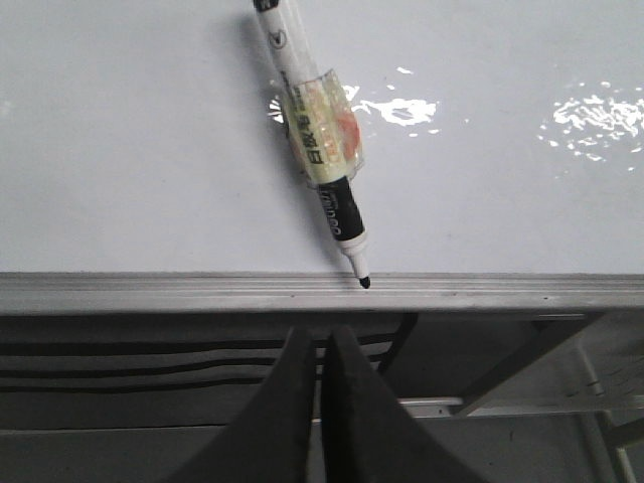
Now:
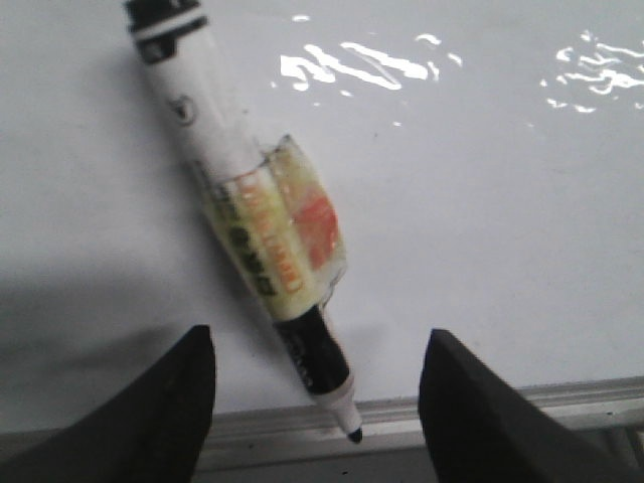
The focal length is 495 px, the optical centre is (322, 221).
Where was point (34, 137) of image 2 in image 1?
[178, 65]
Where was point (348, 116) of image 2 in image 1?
[367, 64]
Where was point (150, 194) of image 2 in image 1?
[242, 108]
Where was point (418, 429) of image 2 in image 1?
[408, 295]
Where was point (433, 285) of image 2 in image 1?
[419, 187]
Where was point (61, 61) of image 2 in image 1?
[199, 20]
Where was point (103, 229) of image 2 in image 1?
[211, 129]
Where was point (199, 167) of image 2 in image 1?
[284, 76]
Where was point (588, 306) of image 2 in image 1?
[527, 212]
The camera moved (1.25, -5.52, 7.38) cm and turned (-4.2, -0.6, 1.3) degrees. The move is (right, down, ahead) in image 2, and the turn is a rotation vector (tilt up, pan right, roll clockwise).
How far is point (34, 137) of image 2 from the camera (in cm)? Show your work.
In image 1: (178, 65)
Lens distortion: small
Corrected for the turn = (178, 65) rotated by (4.2, 0.6, -1.3) degrees = (176, 28)
Shift in x = 176 - 34 = 142 px
Pixels from centre = 176 - 322 = -146 px
Depth = (focal length × move right - pixels from centre × move ahead) / shift = (495 × 1.25 - (-146) × 7.38) / 142 = (618.75 - (-1077.48)) / 142 = 1696.23 / 142 = 11.9 cm
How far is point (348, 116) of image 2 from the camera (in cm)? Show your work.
In image 1: (367, 64)
Lens distortion: small
Corrected for the turn = (367, 64) rotated by (4.2, 0.6, -1.3) degrees = (369, 22)
Shift in y = 22 - 116 = -94 px
Pixels from centre = 22 - 221 = -199 px
Depth = (focal length × move down - pixels from centre × move ahead) / shift = (495 × (-5.52) - (-199) × 7.38) / (-94) = (-2732.4 - (-1468.62)) / (-94) = -1263.78 / (-94) = 13.4 cm
